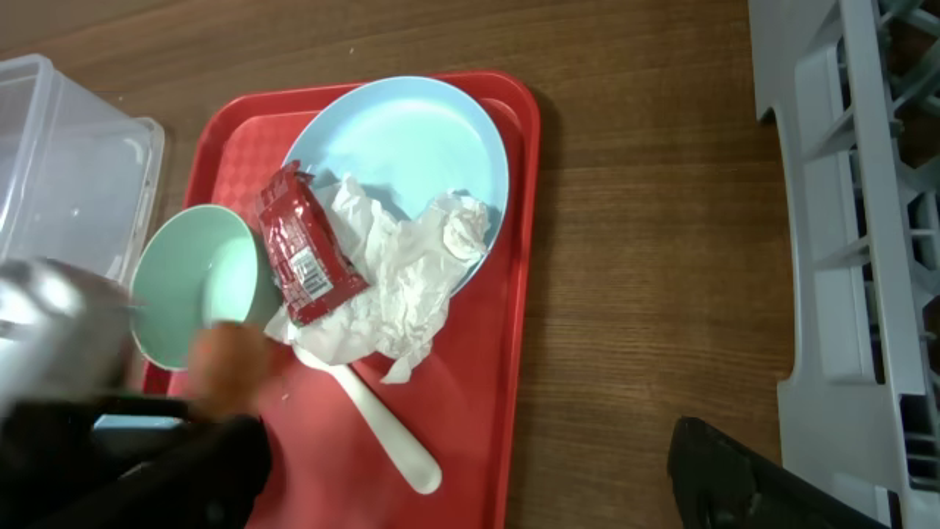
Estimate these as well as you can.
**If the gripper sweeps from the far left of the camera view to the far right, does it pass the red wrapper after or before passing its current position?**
Before.

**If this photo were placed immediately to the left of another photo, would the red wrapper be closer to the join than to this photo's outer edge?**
No.

